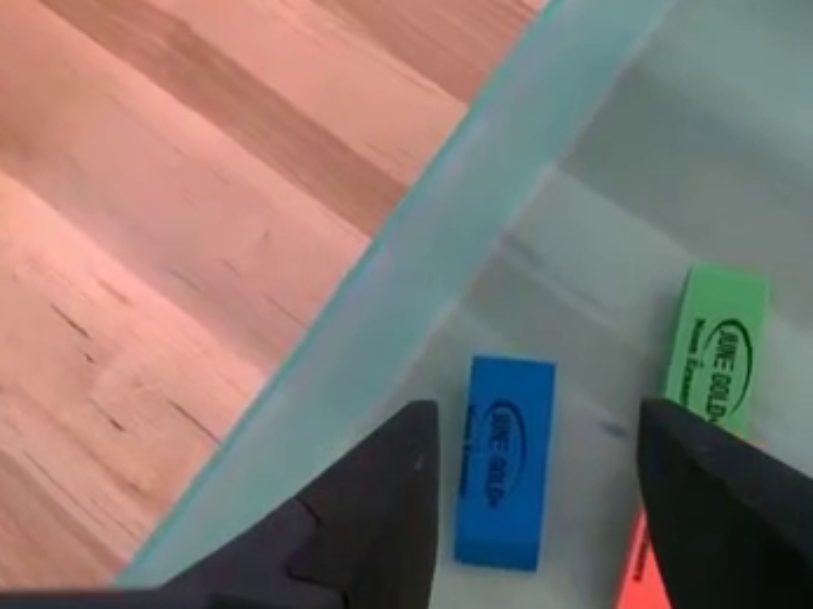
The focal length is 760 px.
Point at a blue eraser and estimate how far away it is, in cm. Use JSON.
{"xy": [504, 462], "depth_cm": 17.9}
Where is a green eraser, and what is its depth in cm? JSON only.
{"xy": [715, 350], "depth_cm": 18.0}
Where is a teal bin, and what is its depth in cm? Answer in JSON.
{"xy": [413, 357], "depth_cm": 19.3}
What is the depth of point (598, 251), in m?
0.194
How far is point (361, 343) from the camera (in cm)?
19.4
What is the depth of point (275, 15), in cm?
21.0
